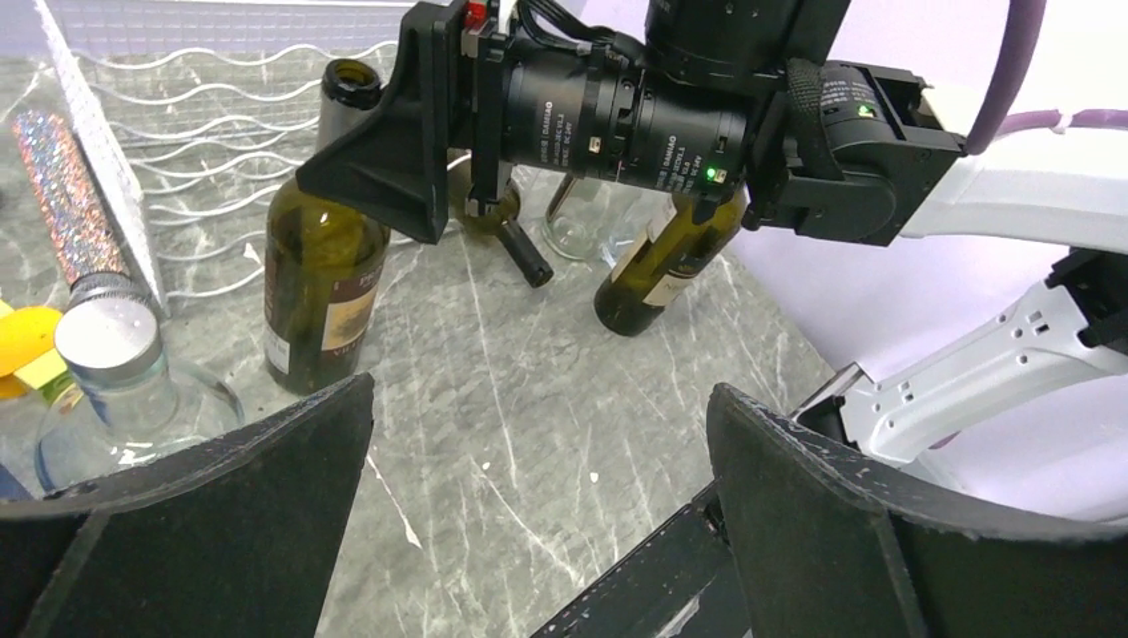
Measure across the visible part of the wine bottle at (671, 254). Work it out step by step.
Actual span: about 7.1 cm
Opposite edges: (644, 230), (696, 277)
Span in the image = sqrt((696 - 644)^2 + (277 - 230)^2) = 70 px
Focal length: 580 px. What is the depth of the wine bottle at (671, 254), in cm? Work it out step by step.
Depth = focal length * actual span / span in the image = 580 * 7.1 / 70 = 58.8 cm
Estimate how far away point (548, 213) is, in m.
0.689
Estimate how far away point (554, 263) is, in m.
0.686
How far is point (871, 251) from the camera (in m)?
0.752
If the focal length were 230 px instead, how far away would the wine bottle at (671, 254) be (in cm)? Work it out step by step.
Depth = focal length * actual span / span in the image = 230 * 7.1 / 70 = 23.3 cm
